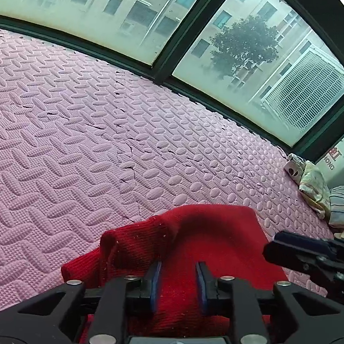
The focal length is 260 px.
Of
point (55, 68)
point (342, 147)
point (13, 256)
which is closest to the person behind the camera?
point (13, 256)

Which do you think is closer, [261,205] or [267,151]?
[261,205]

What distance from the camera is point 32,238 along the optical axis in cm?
19.7

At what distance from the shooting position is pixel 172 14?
1.904 ft

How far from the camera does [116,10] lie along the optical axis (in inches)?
21.79

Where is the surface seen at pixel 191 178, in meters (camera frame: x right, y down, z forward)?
(0.030, 0.010, 0.402)

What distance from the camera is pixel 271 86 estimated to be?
0.76 m

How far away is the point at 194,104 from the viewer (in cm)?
66.2

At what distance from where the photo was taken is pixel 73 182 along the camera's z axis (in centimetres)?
27.0

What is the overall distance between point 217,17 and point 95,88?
391 millimetres

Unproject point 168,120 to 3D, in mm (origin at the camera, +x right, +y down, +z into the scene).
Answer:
(-8, -104, 510)

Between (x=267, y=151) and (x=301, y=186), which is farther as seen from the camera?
(x=267, y=151)

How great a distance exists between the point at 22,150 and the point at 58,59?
0.959 ft

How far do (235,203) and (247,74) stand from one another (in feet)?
1.57

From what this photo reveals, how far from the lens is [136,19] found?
0.58 m

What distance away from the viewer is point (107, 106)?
16.74 inches

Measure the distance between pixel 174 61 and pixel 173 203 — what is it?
0.45 m

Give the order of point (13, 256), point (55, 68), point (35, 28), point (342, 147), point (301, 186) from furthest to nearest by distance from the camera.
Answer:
point (342, 147)
point (301, 186)
point (35, 28)
point (55, 68)
point (13, 256)

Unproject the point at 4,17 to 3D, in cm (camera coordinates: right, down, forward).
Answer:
(-42.7, -41.5, 47.3)

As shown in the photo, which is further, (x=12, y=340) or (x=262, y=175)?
(x=262, y=175)

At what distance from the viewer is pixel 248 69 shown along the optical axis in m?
0.71

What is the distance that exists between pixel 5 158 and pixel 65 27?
489 millimetres

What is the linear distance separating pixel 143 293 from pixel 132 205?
20.5cm
